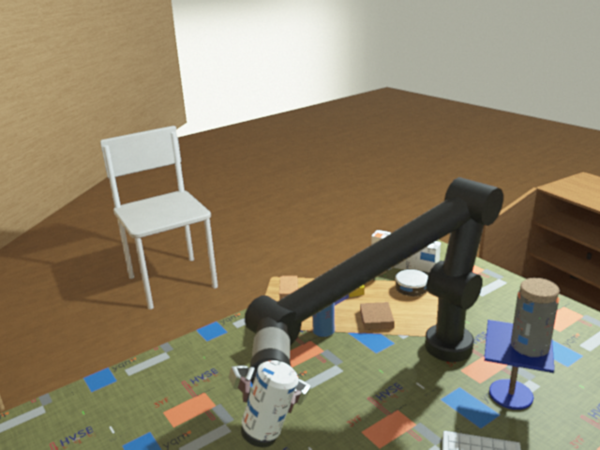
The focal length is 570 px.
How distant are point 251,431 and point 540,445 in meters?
0.53

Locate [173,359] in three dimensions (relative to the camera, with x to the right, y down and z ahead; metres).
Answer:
(-0.287, 0.307, 1.287)

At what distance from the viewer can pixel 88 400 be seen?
1.18 metres

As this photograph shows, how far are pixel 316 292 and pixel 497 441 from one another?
41.4cm

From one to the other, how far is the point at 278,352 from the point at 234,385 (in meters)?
0.10

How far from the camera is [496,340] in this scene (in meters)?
1.11

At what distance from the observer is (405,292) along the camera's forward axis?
1476 millimetres

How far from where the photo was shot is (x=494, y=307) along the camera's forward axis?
1.43 metres

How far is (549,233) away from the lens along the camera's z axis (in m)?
2.56

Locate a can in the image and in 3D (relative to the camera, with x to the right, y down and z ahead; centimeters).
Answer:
(411, 283), at (28.3, 15.0, 147.2)

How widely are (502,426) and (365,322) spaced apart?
14.87 inches

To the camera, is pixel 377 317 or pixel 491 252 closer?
pixel 377 317

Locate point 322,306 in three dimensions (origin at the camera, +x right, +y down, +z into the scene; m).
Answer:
(0.045, 0.159, 1.117)

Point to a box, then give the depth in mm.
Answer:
(377, 316), 1372 mm

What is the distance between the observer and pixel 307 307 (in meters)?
1.11

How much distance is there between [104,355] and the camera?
8.872ft

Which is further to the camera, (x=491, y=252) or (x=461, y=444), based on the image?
(x=491, y=252)

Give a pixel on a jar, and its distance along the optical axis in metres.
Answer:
(534, 317), 1.019 metres

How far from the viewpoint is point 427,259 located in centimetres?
155.2

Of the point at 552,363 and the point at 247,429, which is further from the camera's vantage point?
the point at 552,363
